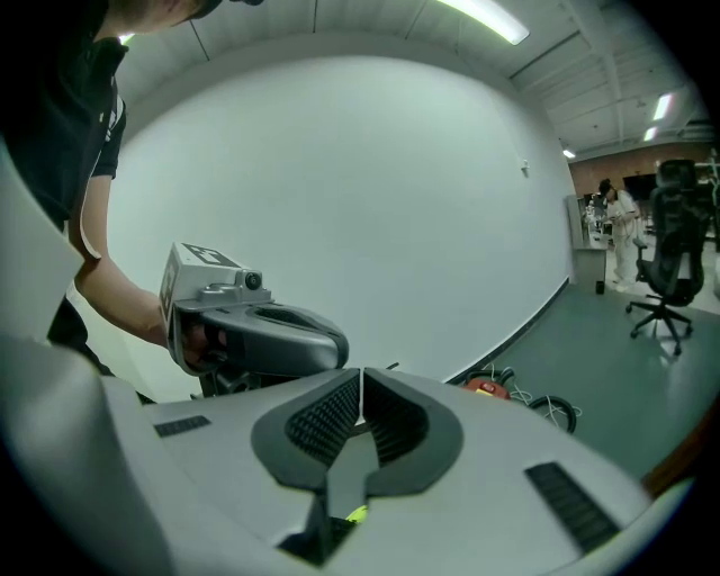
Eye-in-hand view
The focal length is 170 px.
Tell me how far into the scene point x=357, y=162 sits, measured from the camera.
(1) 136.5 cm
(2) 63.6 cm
2
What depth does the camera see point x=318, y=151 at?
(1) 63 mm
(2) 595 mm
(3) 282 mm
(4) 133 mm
2
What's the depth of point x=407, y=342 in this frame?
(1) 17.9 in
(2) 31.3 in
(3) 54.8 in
2
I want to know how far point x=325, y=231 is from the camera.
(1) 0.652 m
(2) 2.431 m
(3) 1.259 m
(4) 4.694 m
1
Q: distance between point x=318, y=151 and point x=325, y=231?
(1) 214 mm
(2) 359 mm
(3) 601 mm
2
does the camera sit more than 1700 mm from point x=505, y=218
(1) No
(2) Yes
1
